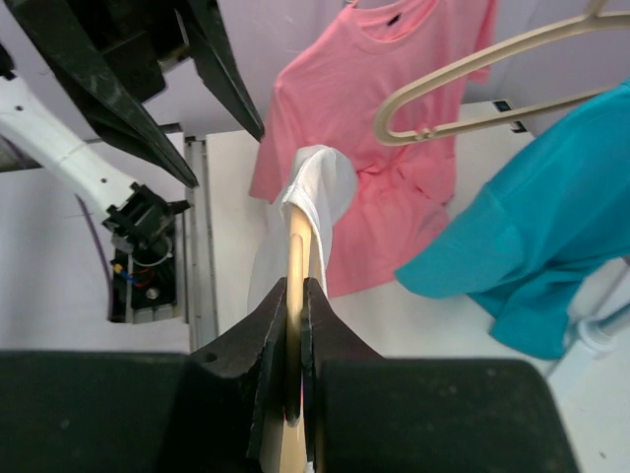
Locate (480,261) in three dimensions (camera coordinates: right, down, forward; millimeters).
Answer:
(157, 18, 364)

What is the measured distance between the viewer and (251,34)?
69.8cm

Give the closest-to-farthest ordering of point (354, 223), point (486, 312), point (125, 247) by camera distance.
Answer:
point (125, 247) → point (486, 312) → point (354, 223)

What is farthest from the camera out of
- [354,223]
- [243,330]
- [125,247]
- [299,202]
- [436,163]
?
[436,163]

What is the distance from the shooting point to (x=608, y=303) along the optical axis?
605 millimetres

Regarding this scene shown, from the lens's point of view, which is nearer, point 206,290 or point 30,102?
point 30,102

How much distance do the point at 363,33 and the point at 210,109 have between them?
438 mm

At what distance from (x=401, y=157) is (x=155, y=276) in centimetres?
50.1

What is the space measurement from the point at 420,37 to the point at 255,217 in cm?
39.2

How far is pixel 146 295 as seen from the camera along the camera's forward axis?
0.608m

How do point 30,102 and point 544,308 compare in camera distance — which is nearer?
point 30,102

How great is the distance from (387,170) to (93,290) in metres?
0.560

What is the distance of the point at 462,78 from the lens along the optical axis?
665 mm

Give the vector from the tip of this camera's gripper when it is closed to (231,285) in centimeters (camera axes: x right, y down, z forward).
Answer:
(-12.9, 5.3, 47.7)

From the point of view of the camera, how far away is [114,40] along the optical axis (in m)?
0.225

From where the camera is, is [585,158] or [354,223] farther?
[354,223]

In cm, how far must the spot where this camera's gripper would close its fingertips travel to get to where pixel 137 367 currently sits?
11.6

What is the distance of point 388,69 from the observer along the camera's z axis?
565mm

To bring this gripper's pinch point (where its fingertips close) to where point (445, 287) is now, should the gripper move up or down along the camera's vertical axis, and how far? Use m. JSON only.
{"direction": "down", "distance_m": 0.031}

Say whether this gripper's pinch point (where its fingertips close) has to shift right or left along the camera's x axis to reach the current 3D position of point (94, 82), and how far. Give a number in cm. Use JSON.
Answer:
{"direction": "left", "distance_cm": 11.0}

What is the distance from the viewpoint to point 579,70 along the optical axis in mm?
700

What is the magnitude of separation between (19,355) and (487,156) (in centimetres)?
87.8

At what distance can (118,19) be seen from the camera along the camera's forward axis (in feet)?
0.714

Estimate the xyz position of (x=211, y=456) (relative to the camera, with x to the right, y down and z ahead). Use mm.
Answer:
(-10, 21, 38)

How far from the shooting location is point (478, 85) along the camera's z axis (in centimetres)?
88.9

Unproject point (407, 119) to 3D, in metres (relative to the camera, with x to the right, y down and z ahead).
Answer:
(0.164, -0.220, 0.689)

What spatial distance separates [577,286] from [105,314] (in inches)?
28.58
